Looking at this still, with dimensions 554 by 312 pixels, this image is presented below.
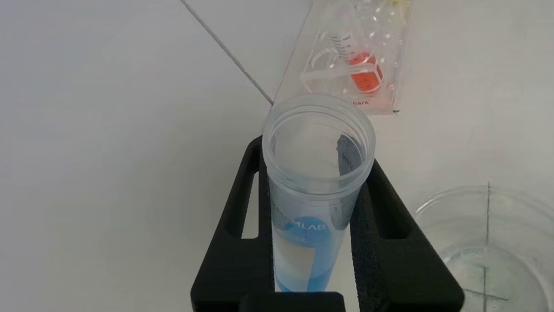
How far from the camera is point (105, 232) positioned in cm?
26.7

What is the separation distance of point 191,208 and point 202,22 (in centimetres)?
21.5

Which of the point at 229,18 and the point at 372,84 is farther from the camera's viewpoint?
the point at 229,18

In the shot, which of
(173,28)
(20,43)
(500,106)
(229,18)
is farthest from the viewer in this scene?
(229,18)

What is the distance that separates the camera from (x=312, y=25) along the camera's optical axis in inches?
20.00

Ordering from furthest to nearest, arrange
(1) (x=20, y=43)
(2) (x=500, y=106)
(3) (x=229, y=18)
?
1. (3) (x=229, y=18)
2. (2) (x=500, y=106)
3. (1) (x=20, y=43)

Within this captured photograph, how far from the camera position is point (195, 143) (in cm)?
34.6

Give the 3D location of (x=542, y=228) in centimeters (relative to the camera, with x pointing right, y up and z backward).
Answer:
(20.0, -5.4, -22.4)

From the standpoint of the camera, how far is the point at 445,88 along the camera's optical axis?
1.084 feet

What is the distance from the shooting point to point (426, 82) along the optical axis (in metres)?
0.347

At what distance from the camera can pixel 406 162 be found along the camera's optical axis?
31.2 cm

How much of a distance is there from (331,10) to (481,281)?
258 mm

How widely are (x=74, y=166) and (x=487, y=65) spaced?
40.9cm

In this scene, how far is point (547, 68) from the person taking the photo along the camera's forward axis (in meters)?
0.283

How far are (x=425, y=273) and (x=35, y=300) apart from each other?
11.13 inches

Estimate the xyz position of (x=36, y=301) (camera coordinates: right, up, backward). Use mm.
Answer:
(-183, -110, -230)

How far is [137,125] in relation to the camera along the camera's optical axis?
0.953ft

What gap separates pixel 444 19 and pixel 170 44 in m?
0.335

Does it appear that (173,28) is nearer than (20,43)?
No

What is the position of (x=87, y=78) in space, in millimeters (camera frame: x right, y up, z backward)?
(-162, 66, -258)

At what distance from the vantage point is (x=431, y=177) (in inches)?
11.42

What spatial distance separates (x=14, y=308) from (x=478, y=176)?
0.385 meters

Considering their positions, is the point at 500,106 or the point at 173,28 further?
the point at 173,28
